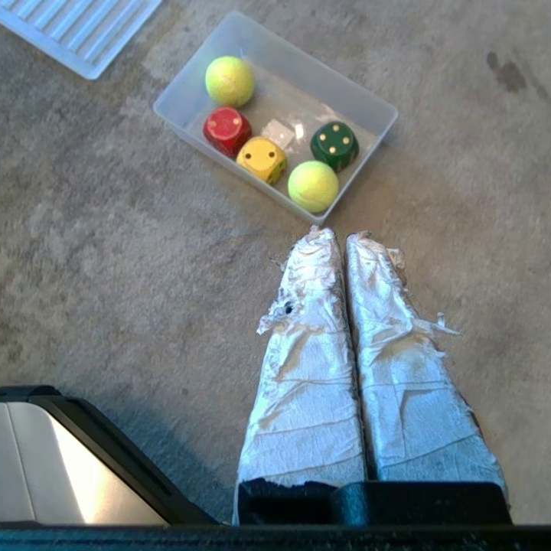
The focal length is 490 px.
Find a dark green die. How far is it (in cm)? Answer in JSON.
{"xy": [332, 142], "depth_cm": 63.7}
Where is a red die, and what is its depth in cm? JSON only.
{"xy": [226, 131], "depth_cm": 64.5}
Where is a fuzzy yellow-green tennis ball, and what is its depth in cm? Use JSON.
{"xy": [230, 83], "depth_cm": 65.1}
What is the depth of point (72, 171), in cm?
69.8
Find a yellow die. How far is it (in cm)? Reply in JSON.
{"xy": [261, 158], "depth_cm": 63.7}
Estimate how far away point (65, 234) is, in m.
0.682
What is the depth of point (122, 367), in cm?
64.9
